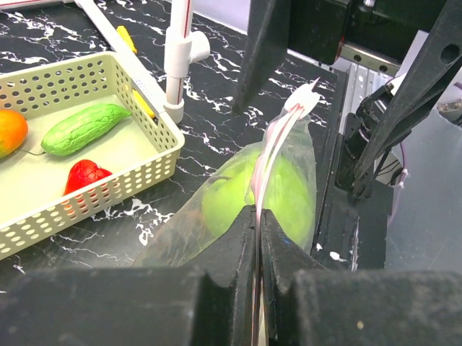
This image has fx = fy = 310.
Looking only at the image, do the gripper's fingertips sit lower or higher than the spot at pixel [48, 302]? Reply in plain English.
In the image, the gripper's fingertips appear higher than the spot at pixel [48, 302].
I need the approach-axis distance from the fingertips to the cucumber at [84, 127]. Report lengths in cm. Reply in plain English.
Only counting the approach direction, the cucumber at [84, 127] is forward of the fingertip plane by 25.2 cm.
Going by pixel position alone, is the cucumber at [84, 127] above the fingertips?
Yes.
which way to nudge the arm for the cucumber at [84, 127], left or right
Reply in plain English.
In the photo, the cucumber at [84, 127] is found to the left of the gripper.
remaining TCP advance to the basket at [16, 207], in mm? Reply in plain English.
Counting only the direction the gripper points, the basket at [16, 207] is ahead of the jaw tips by 140 mm.
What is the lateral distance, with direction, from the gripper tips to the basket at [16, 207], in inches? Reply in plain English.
The lateral move that lines the hand up with the basket at [16, 207] is 12.3 in to the left.
